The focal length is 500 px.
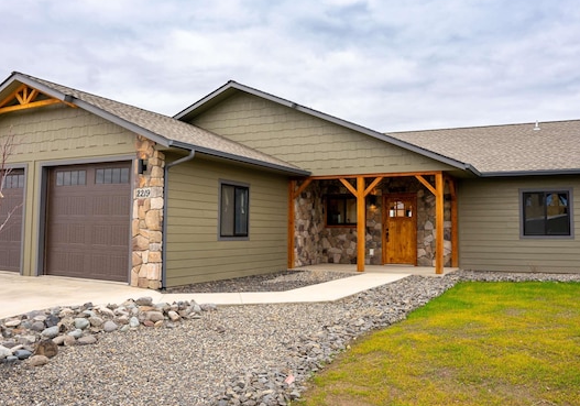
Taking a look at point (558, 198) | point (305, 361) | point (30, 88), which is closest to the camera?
point (305, 361)

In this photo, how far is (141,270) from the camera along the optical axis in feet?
29.2

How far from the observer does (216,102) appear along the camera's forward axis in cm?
1389

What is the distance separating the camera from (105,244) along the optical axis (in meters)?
9.50

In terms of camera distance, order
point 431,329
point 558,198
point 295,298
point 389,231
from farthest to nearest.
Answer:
point 389,231
point 558,198
point 295,298
point 431,329

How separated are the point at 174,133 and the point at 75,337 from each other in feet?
17.3

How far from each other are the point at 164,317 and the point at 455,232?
9125 millimetres

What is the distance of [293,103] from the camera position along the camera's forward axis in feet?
41.7

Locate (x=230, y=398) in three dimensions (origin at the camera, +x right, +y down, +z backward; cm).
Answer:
(-45, 148, -381)

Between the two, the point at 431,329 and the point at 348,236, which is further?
the point at 348,236

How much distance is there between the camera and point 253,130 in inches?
532

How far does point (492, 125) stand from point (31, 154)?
1394 cm

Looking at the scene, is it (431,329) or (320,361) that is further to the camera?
(431,329)

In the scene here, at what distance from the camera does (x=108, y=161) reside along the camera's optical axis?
31.2ft

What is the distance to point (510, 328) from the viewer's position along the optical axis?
6059 millimetres

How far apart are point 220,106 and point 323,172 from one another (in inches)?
142

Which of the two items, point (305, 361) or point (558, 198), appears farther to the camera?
point (558, 198)

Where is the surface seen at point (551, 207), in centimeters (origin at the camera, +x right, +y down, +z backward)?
(654, 11, -1233)

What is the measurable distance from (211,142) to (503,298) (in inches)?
259

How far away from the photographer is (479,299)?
839cm

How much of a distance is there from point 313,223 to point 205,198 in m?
5.18

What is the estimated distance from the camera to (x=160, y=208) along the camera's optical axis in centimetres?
888

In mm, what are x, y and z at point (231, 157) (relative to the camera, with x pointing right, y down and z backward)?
(-1158, -901, -9859)
